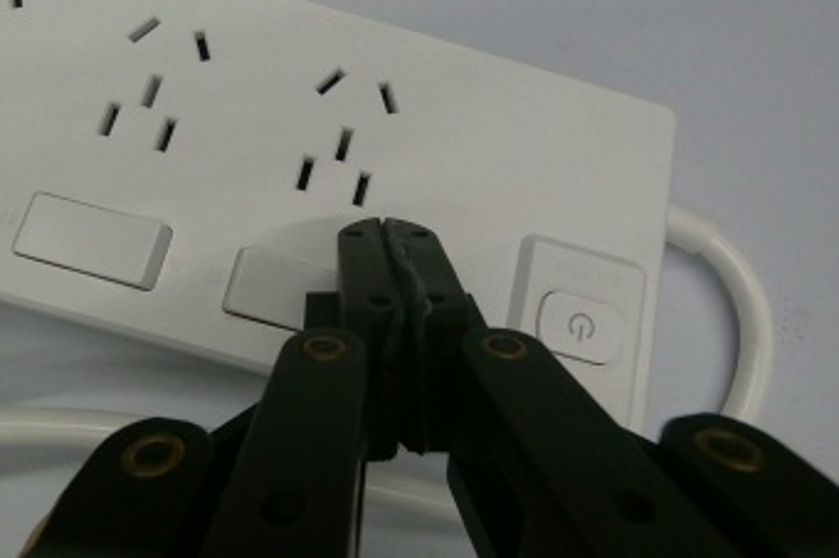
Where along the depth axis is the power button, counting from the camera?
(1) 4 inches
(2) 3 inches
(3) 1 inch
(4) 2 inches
(1)
